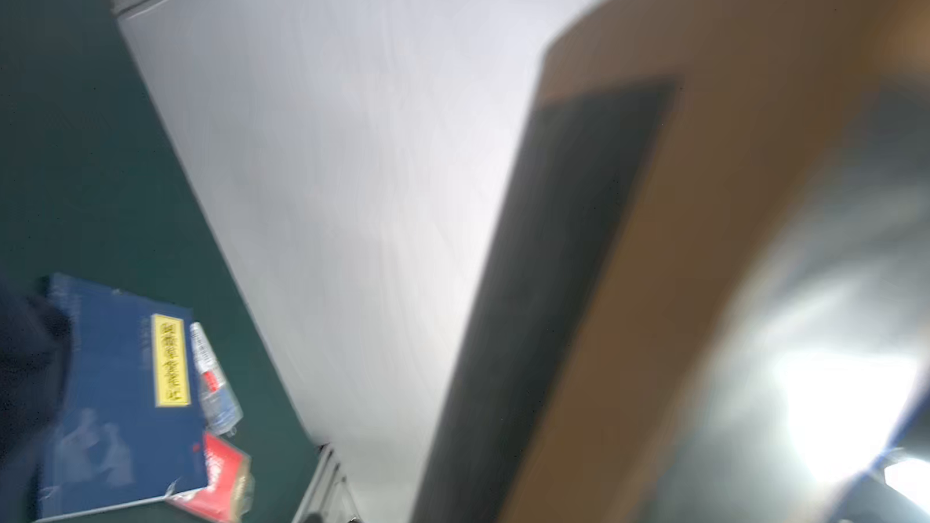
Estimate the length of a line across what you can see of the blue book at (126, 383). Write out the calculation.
Actual size ≈ 19.1 cm
Endpoints: (118, 509), (132, 294)
Size in the image = sqrt((132 - 118)^2 + (509 - 294)^2) = 215 px
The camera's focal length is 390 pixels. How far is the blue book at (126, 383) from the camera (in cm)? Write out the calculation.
Depth = focal length * actual size / size in the image = 390 * 19.1 / 215 = 34.6 cm
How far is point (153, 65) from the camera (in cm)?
58.0
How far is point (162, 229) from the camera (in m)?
0.475
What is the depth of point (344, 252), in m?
0.641
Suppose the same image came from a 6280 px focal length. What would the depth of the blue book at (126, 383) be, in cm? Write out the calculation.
Depth = focal length * actual size / size in the image = 6280 * 19.1 / 215 = 557.9 cm
